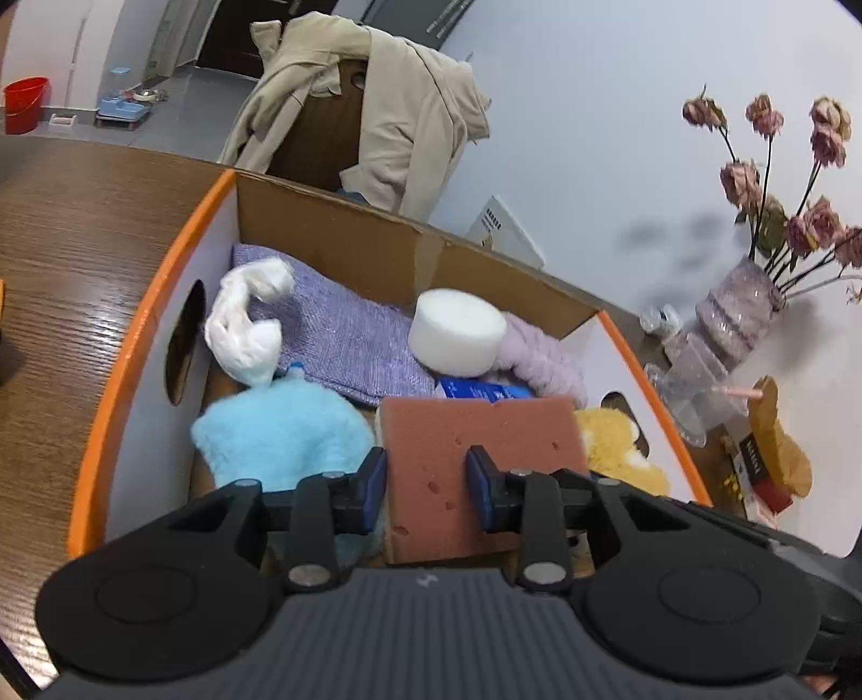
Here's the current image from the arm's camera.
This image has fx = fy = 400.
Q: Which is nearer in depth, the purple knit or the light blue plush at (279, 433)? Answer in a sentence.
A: The closer one is the light blue plush.
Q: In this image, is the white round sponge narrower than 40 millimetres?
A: no
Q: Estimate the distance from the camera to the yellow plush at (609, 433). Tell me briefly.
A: 251 millimetres or so.
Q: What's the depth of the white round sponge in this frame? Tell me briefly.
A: Maybe 248 millimetres.
